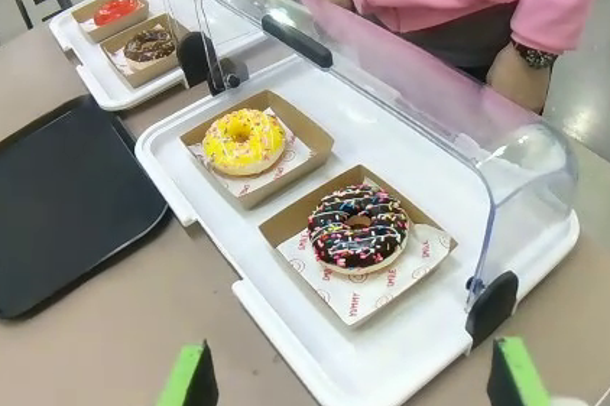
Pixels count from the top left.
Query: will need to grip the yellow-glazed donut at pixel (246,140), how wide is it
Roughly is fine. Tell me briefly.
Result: The estimated width of the yellow-glazed donut at pixel (246,140) is 4 in.
